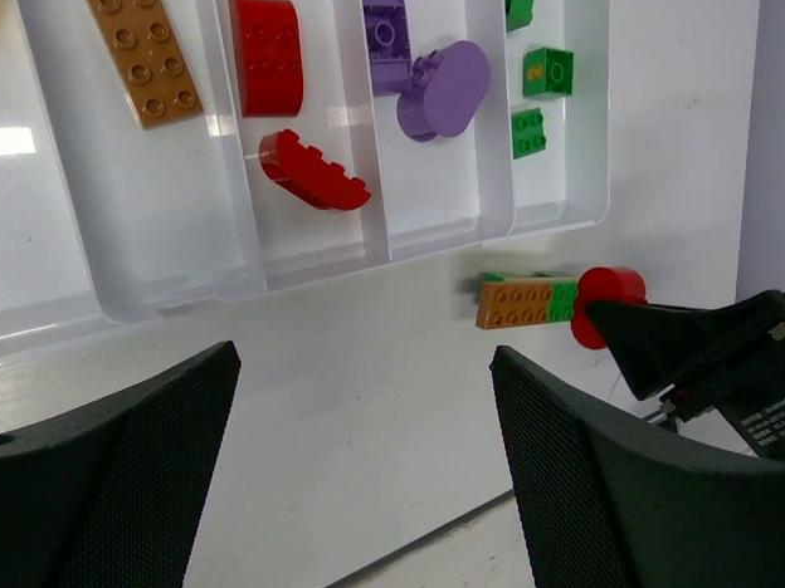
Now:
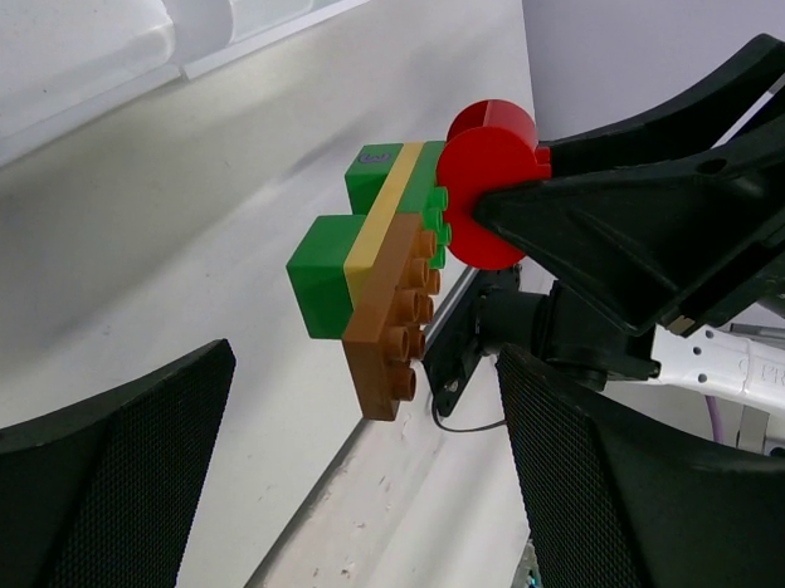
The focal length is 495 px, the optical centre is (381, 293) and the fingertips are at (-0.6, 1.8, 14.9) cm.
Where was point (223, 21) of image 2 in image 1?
[508, 223]
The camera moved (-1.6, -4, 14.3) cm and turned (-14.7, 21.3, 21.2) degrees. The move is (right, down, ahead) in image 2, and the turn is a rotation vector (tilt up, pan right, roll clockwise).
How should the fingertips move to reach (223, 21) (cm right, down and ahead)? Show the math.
In image 1: (508, 223)
Lens distortion: small
Corrected for the turn = (508, 223) rotated by (14.7, -21.3, -21.2) degrees = (266, 79)
Parallax in y = 79 - 21 = 58 px
Pixels from centre = 79 - 293 = -214 px
Depth = (focal length * move down - pixels from centre * move ahead) / parallax = (495 * (-4) - (-214) * 14.3) / 58 = (-1980 - (-3060.2)) / 58 = 1080.2 / 58 = 18.6 cm
Right of the camera ≈ -6.0 cm
Down from the camera ≈ -10.4 cm
From the fingertips = (right, down, depth) - fingertips = (-6.0, -10.4, 18.6) - (-0.6, 1.8, 14.9) = (-5.4, -12.2, 3.7) cm
If I closed now, would that point be between the fingertips? no
